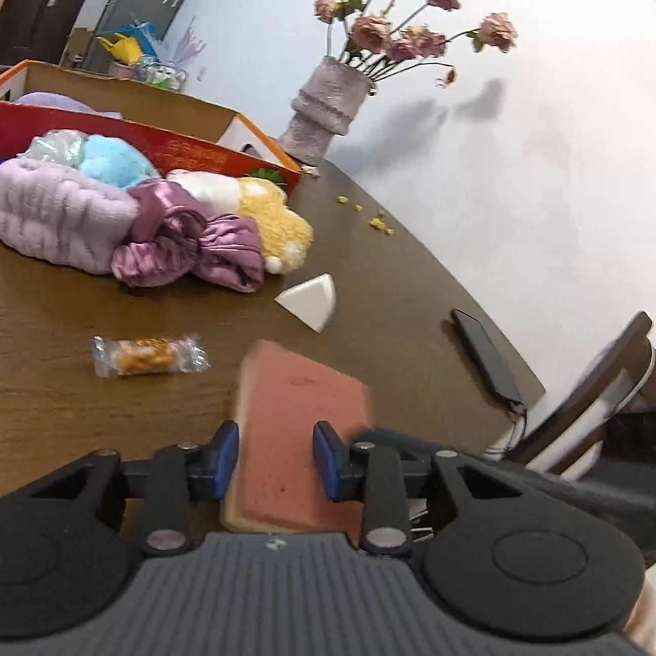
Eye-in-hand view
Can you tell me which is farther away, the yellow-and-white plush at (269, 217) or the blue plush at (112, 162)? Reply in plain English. Depth comparison of the yellow-and-white plush at (269, 217) and the blue plush at (112, 162): the farther is the yellow-and-white plush.
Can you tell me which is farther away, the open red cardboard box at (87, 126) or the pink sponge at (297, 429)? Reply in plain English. Depth comparison of the open red cardboard box at (87, 126) and the pink sponge at (297, 429): the farther is the open red cardboard box.
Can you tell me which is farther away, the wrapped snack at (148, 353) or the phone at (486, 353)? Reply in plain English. Depth comparison of the wrapped snack at (148, 353) and the phone at (486, 353): the farther is the phone.
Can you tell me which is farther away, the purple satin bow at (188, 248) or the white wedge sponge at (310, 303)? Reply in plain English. Depth comparison of the purple satin bow at (188, 248) and the white wedge sponge at (310, 303): the farther is the white wedge sponge.
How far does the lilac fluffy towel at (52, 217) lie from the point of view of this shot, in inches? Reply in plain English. The camera is separated from the lilac fluffy towel at (52, 217) by 7 in.
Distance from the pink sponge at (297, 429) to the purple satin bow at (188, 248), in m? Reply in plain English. Taking depth into account, the purple satin bow at (188, 248) and the pink sponge at (297, 429) are 0.14 m apart.
